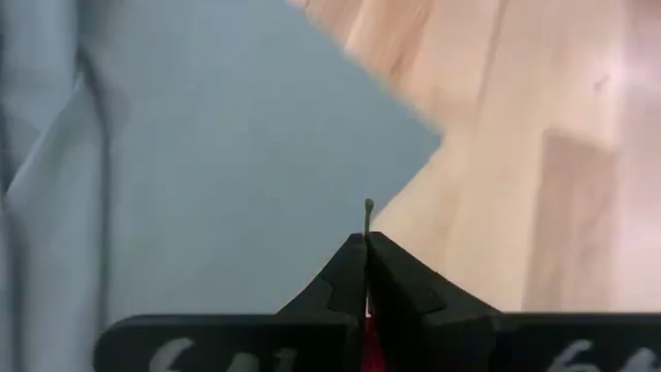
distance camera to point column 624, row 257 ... 7.1 inches
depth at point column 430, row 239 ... 6.7 inches
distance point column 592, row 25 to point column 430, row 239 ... 8.1 inches
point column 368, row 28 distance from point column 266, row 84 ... 3.0 inches
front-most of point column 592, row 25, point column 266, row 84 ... Point column 266, row 84
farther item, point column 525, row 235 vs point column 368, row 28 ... Point column 368, row 28
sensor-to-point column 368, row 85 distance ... 7.7 inches
